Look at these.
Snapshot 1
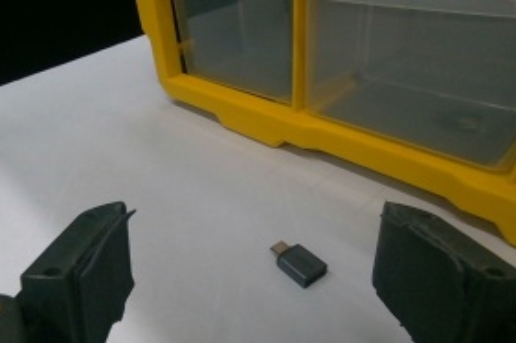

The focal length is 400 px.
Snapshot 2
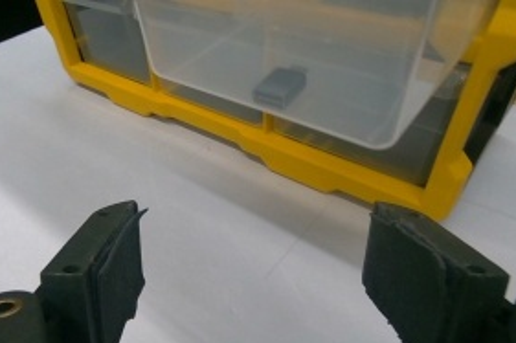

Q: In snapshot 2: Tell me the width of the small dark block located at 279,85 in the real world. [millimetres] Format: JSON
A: {"estimate_mm": 18}
